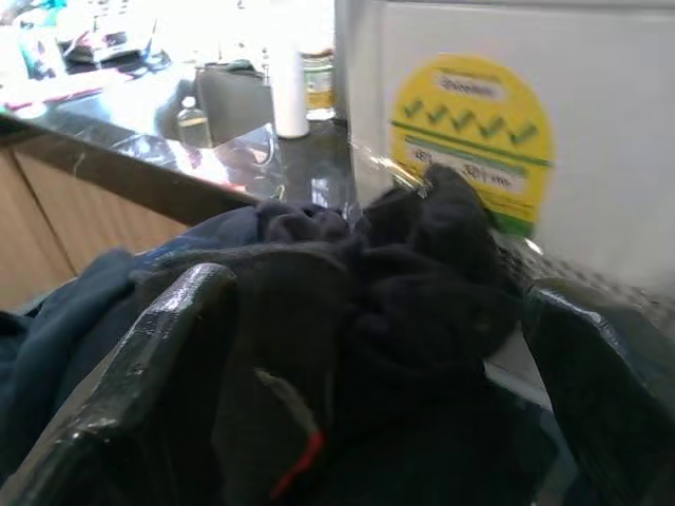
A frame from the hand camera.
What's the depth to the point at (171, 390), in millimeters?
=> Its depth is about 63 millimeters.
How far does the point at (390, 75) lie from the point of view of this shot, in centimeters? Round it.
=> About 22 centimeters.
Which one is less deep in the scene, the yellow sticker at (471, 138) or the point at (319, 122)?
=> Should be the yellow sticker at (471, 138).
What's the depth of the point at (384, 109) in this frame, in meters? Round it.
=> Its depth is about 0.23 meters.
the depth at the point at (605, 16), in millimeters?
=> I'd estimate 140 millimeters.
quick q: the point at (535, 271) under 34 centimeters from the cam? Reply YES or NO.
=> YES.
